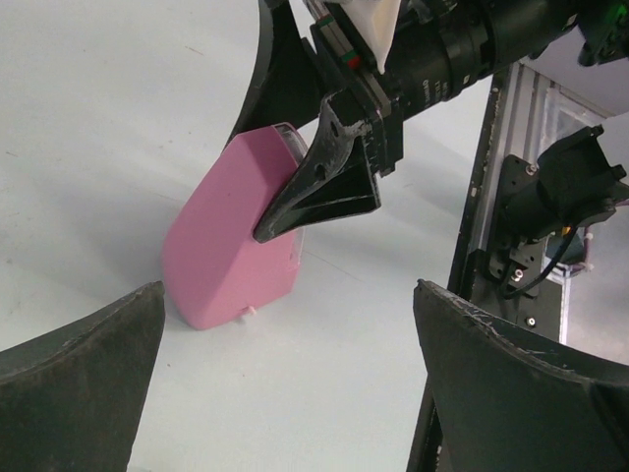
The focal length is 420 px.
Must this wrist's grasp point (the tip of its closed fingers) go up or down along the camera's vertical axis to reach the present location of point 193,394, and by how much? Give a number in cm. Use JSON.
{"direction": "down", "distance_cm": 11.7}

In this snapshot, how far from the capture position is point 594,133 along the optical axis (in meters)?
0.43

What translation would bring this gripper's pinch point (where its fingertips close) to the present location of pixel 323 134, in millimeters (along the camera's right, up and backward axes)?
(13, 68, -53)

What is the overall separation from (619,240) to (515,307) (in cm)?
22.9

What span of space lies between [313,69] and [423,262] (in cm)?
30.2

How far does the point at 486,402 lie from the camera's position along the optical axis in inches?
3.76

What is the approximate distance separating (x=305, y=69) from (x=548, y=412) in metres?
0.22

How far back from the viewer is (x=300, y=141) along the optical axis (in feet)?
0.86

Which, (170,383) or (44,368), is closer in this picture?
(44,368)

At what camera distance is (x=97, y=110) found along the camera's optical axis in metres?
0.44

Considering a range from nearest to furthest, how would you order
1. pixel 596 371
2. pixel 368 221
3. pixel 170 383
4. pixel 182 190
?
1. pixel 596 371
2. pixel 170 383
3. pixel 182 190
4. pixel 368 221

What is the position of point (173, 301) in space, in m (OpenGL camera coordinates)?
(-0.128, -0.059, -0.375)

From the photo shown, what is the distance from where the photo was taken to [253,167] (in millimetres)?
247

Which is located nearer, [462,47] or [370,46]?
[370,46]

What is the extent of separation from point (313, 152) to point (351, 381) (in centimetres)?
26.6

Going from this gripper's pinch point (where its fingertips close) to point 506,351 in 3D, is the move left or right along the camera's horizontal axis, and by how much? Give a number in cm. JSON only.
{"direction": "right", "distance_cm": 4.8}

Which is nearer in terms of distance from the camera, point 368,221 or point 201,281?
point 201,281

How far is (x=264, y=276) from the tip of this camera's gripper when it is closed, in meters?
0.20

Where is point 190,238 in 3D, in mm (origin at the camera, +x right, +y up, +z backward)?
(-95, -2, -317)

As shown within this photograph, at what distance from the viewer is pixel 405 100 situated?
0.695 ft

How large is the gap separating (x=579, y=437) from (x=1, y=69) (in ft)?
1.81

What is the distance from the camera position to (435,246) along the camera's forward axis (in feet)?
1.66

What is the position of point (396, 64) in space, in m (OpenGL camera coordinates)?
(0.039, 0.083, -0.205)

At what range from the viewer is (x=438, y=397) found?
12.6cm

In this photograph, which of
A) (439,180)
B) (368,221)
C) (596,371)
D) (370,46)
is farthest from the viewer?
(439,180)

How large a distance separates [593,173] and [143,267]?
447 mm

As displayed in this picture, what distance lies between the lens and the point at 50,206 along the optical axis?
383 mm
